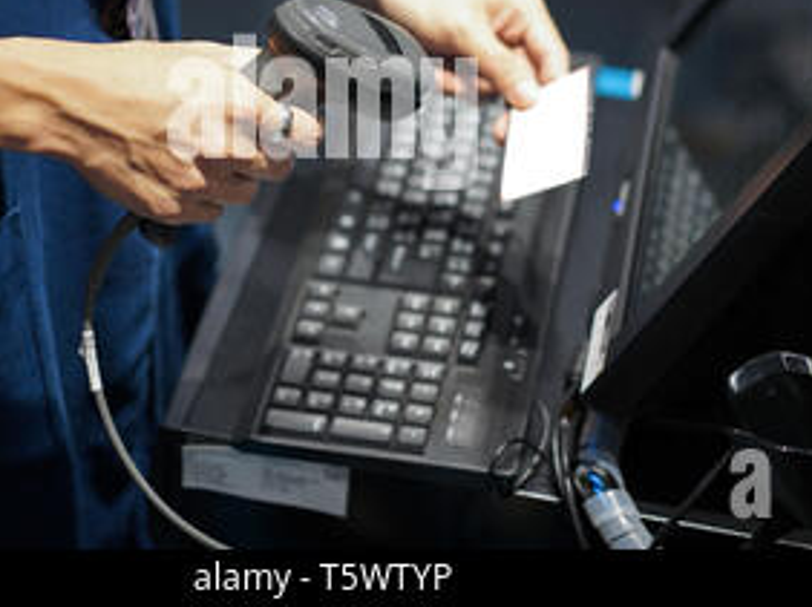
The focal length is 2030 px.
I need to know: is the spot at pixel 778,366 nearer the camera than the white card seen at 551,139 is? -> Yep.
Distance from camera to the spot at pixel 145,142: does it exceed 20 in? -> Yep.
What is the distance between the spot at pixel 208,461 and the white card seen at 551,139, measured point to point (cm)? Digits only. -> 23.9
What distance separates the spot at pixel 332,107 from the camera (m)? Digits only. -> 0.973
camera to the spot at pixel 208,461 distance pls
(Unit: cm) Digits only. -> 103.0
